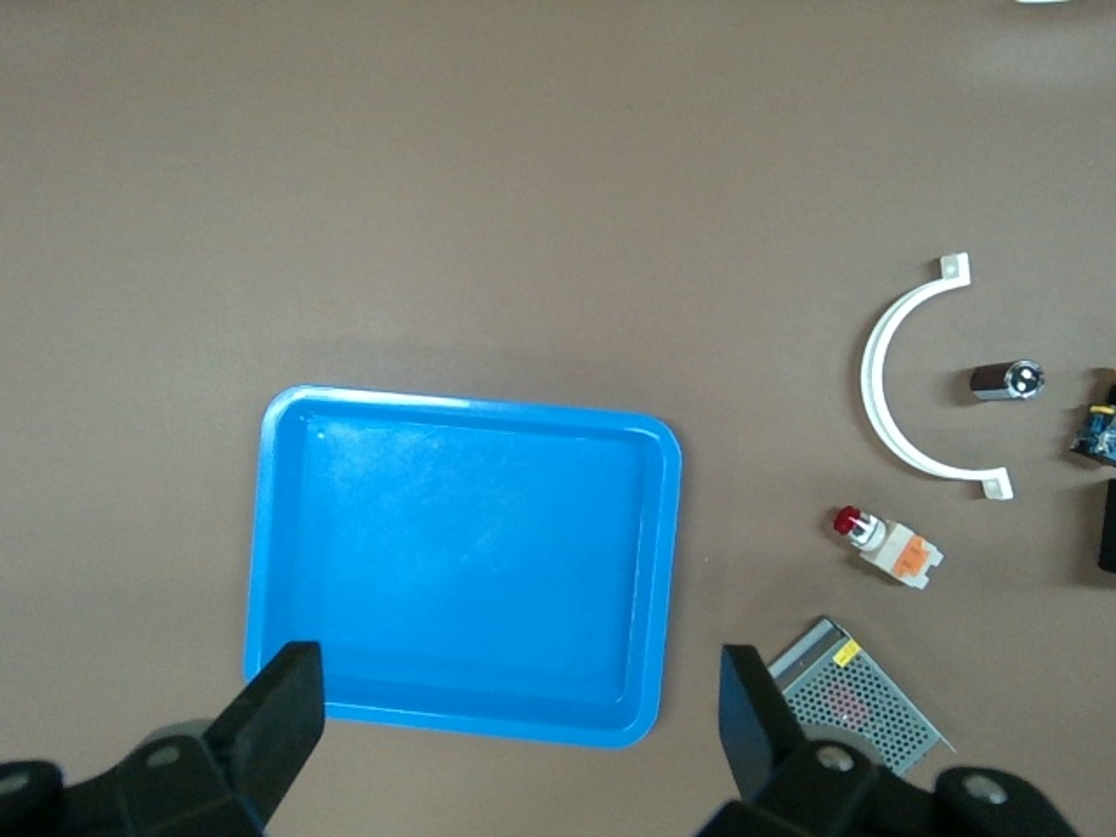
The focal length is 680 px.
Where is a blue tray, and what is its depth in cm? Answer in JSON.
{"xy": [471, 553], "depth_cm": 56.0}
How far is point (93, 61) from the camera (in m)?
0.57
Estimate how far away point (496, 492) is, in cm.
55.9
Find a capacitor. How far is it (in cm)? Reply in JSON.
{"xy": [1017, 379], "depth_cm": 50.8}
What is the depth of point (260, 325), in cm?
56.5
